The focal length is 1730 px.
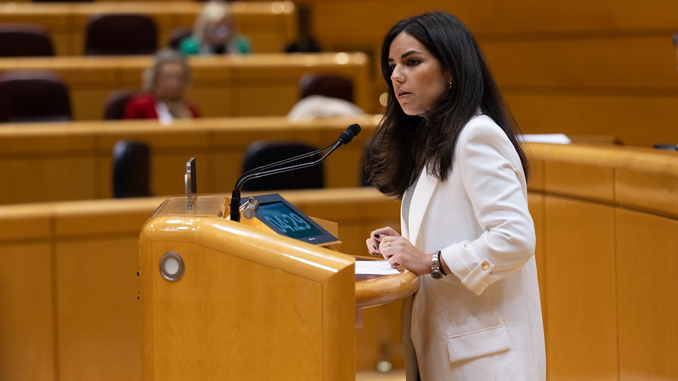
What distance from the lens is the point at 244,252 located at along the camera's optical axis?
8.89ft

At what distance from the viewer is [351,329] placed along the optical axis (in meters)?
2.65

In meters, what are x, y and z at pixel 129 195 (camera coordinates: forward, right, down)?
(7.48, -0.91, 0.02)

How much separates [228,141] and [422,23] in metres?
5.68

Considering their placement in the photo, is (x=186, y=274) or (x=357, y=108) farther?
(x=357, y=108)

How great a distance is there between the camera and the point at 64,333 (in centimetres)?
618

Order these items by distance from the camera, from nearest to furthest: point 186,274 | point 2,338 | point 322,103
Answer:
point 186,274 → point 2,338 → point 322,103

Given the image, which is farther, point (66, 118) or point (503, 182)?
point (66, 118)

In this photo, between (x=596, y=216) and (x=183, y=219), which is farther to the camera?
(x=596, y=216)

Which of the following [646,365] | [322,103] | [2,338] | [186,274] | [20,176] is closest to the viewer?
[186,274]

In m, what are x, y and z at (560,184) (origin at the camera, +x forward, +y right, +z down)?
(5.16, 0.66, -0.02)

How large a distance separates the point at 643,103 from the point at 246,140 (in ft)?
8.38

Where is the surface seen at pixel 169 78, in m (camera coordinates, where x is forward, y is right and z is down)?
(10.05, -0.98, -0.65)

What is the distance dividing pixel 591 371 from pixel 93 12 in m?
8.88

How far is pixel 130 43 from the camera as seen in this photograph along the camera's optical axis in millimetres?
13070

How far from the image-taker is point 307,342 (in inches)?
104

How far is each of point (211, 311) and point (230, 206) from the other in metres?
0.31

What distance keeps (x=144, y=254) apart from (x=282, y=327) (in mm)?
290

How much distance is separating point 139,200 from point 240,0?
383 inches

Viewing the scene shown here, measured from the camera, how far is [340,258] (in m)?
2.62

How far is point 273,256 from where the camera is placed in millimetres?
2670

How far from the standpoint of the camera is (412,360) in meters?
3.29

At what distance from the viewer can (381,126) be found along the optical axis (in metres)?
3.48
